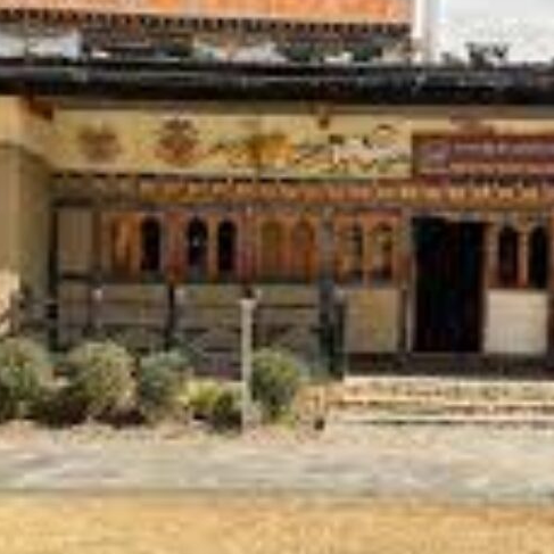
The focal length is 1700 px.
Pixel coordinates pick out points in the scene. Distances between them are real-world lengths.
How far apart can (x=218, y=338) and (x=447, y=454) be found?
232 inches

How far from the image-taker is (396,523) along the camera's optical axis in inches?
572

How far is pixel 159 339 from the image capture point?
23177 mm

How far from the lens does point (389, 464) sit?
17721 millimetres

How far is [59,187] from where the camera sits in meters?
24.5

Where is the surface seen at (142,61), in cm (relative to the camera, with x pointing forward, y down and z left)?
(2372, -299, 187)

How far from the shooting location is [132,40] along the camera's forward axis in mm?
35857

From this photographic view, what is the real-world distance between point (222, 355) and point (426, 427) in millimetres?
2977

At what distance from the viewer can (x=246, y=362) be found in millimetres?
19985

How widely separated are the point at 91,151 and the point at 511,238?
20.6 feet

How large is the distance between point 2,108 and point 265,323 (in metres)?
5.16

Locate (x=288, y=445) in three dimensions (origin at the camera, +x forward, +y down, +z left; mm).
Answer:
(19157, 1898, -128)

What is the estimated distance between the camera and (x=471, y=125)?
24.2m

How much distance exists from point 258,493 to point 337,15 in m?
21.4

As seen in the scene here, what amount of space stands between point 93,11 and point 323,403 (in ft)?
53.1

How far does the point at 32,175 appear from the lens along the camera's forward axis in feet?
75.5

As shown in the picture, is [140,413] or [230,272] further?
[230,272]

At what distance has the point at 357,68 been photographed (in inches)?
942

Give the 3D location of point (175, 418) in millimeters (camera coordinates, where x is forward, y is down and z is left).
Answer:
(20508, 1700, 1219)

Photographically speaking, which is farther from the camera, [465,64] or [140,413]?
[465,64]
